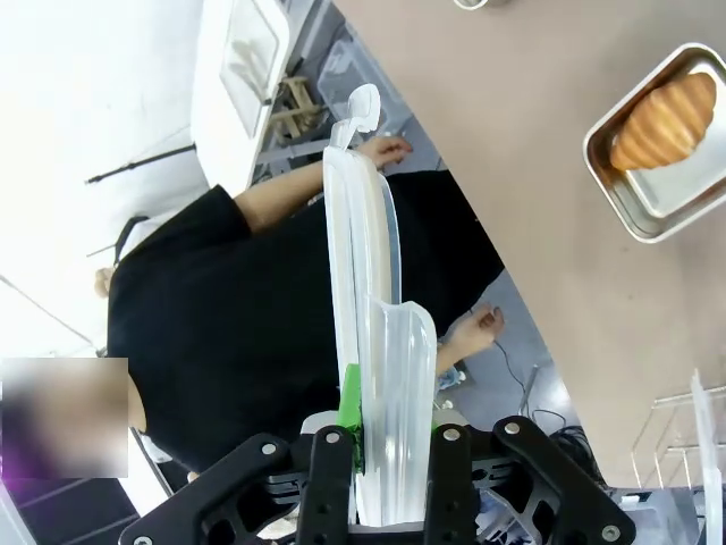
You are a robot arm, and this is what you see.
**Question:** Compared with the point at (43, 259), is the point at (583, 90) farther from the camera? Answer yes or no.
**Answer:** No

**Question:** Where along the depth axis is the point at (224, 50), counting from the camera? No need to be exact.
**Answer:** 112 centimeters or so.

**Question:** From where the camera sits, does the point at (162, 16) lie nearer than the point at (107, 181)? Answer yes or no.
**Answer:** Yes

